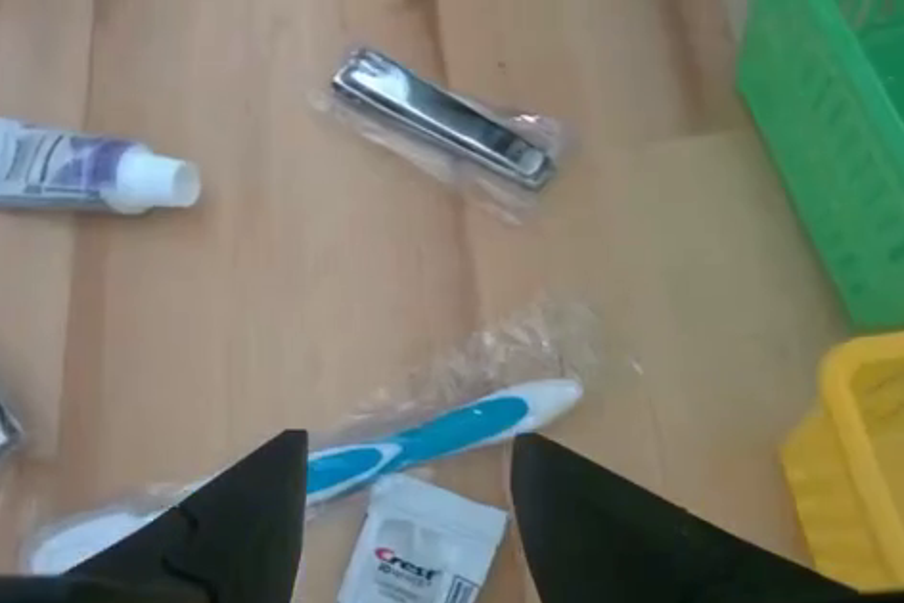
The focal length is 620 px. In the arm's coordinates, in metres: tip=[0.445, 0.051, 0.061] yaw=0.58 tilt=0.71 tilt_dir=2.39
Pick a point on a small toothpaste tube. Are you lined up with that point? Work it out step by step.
Small toothpaste tube: at (429, 536)
Spot straight below the gripper: (449, 490)
Error right in the image ~ -0.005 m
Error up in the image ~ -0.012 m
Image right, in the arm's axes = (cos(yaw), sin(yaw)) = (cos(0.58), sin(0.58)) = (0.836, 0.548)
Image up, in the arm's axes = (-sin(yaw), cos(yaw)) = (-0.548, 0.836)
Move = error right * image right + error up * image up = -0.005 * (0.836, 0.548) + (-0.012) * (-0.548, 0.836) = (0.002, -0.013) m
Target = tip + move = (0.445, 0.051) + (0.002, -0.013) = (0.447, 0.038) m
Length of the move = sqrt(0.002**2 + (-0.013)**2) = 0.013 m
Lined up (within 0.02 m)? 0.013 < 0.02, so yes
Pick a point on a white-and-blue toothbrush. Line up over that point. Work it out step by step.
White-and-blue toothbrush: at (527, 404)
Spot straight below the gripper: (449, 490)
Error right in the image ~ 0.023 m
Error up in the image ~ 0.022 m
Image right, in the arm's axes = (cos(yaw), sin(yaw)) = (cos(0.58), sin(0.58)) = (0.836, 0.548)
Image up, in the arm's axes = (-sin(yaw), cos(yaw)) = (-0.548, 0.836)
Move = error right * image right + error up * image up = 0.023 * (0.836, 0.548) + 0.022 * (-0.548, 0.836) = (0.007, 0.031) m
Target = tip + move = (0.445, 0.051) + (0.007, 0.031) = (0.452, 0.082) m
Length of the move = sqrt(0.007**2 + 0.031**2) = 0.032 m
Already lined up (within 0.02 m)? 0.032 >= 0.02, so no
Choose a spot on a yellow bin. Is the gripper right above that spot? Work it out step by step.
Yellow bin: at (876, 496)
Spot straight below the gripper: (449, 490)
Error right in the image ~ 0.076 m
Error up in the image ~ -0.009 m
Image right, in the arm's axes = (cos(yaw), sin(yaw)) = (cos(0.58), sin(0.58)) = (0.836, 0.548)
Image up, in the arm's axes = (-sin(yaw), cos(yaw)) = (-0.548, 0.836)
Move = error right * image right + error up * image up = 0.076 * (0.836, 0.548) + (-0.009) * (-0.548, 0.836) = (0.068, 0.034) m
Target = tip + move = (0.445, 0.051) + (0.068, 0.034) = (0.513, 0.085) m
Length of the move = sqrt(0.068**2 + 0.034**2) = 0.076 m
Lined up (within 0.02 m)? 0.076 >= 0.02, so no
